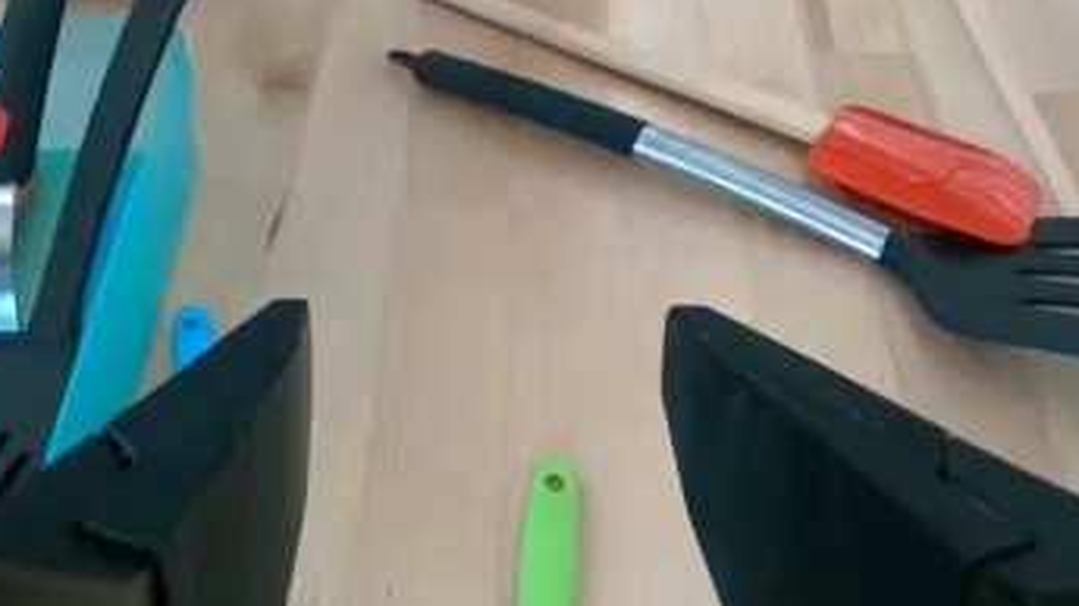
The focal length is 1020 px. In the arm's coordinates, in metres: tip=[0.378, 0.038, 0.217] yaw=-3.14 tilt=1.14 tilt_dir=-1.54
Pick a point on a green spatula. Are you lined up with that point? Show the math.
Green spatula: at (550, 532)
Spot straight below the gripper: below the picture
Gap right in the picture ≈ 0.022 m
Gap up in the picture ≈ 0.087 m
Picture right, in the arm's axes = (cos(yaw), sin(yaw)) = (cos(-3.14), sin(-3.14)) = (-1.000, -0.002)
Picture up, in the arm's axes = (-sin(yaw), cos(yaw)) = (0.002, -1.000)
Move = gap right × picture right + gap up × picture up = 0.022 × (-1.000, -0.002) + 0.087 × (0.002, -1.000) = (-0.022, -0.087) m
Target = tip + move = (0.378, 0.038) + (-0.022, -0.087) = (0.356, -0.049) m
Length of the move = √((-0.022)² + (-0.087)²) = 0.090 m
Lined up (within 0.02 m)? 0.090 ≥ 0.02, so no
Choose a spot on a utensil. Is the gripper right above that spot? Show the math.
Utensil: at (942, 180)
Spot straight below the gripper: below the picture
Gap right in the picture ≈ 0.189 m
Gap up in the picture ≈ 0.219 m
Picture right, in the arm's axes = (cos(yaw), sin(yaw)) = (cos(-3.14), sin(-3.14)) = (-1.000, -0.002)
Picture up, in the arm's axes = (-sin(yaw), cos(yaw)) = (0.002, -1.000)
Move = gap right × picture right + gap up × picture up = 0.189 × (-1.000, -0.002) + 0.219 × (0.002, -1.000) = (-0.189, -0.219) m
Target = tip + move = (0.378, 0.038) + (-0.189, -0.219) = (0.189, -0.181) m
Length of the move = √((-0.189)² + (-0.219)²) = 0.289 m
Lined up (within 0.02 m)? 0.289 ≥ 0.02, so no
